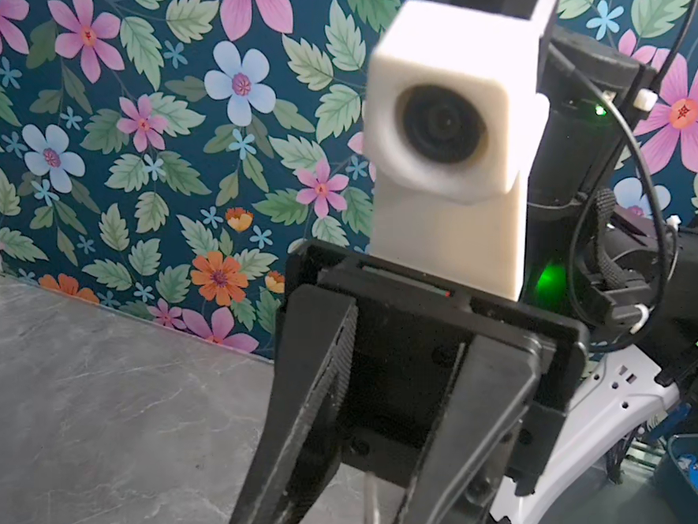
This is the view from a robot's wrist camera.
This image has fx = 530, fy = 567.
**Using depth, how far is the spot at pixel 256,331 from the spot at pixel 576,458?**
54.0 cm.

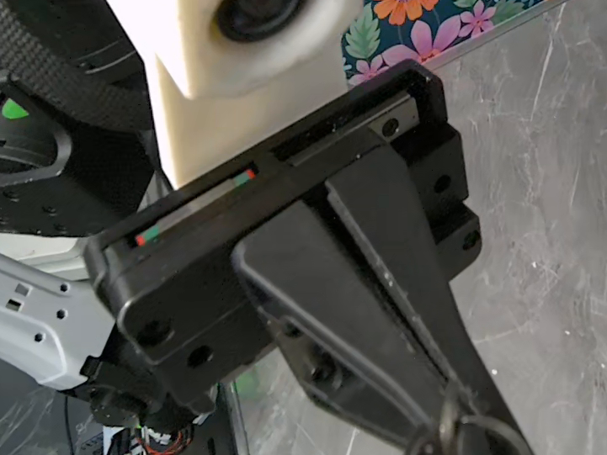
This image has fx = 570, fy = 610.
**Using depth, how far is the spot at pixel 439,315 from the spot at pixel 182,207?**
6.8 cm.

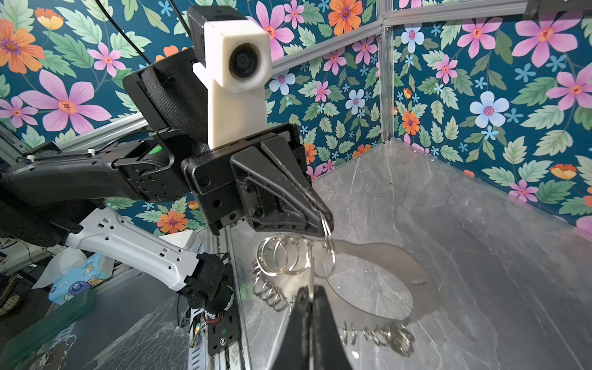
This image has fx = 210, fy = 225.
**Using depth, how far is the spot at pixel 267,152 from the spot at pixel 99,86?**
60.4 cm.

